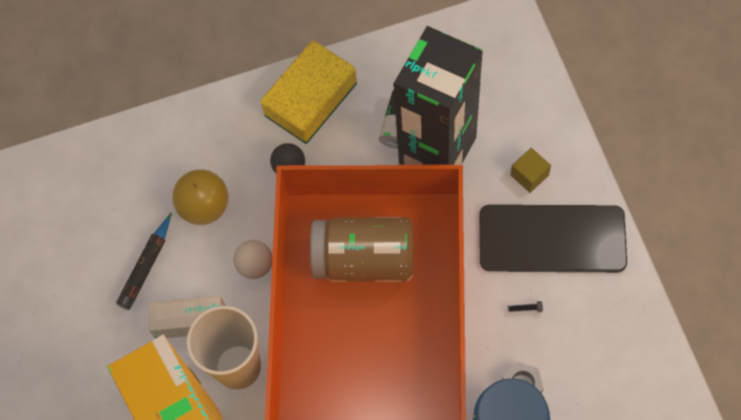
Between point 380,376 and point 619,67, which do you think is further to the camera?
point 619,67

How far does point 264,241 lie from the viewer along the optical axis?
1386mm

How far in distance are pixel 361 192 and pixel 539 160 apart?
7.91 inches

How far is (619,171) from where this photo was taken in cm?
205.8

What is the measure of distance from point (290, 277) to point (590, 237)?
1.088 ft

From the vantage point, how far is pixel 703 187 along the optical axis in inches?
80.34

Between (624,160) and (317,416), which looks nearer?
(317,416)

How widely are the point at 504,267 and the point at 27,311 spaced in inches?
20.75

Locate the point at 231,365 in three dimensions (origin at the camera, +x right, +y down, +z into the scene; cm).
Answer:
(-14.9, 16.6, 133.1)

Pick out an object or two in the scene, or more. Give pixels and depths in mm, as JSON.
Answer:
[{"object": "jar", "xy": [362, 249], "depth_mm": 1302}, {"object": "bolt", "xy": [526, 307], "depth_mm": 1333}]

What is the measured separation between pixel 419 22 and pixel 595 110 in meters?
0.70

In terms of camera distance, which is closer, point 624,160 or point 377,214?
point 377,214

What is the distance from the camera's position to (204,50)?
2.18 meters

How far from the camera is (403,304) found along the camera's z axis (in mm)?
1348

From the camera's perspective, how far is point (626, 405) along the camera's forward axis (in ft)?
4.26

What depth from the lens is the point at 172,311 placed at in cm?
132.6

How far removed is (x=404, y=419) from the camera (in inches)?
51.25

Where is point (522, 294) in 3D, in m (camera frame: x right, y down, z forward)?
(0.165, 0.092, 1.349)
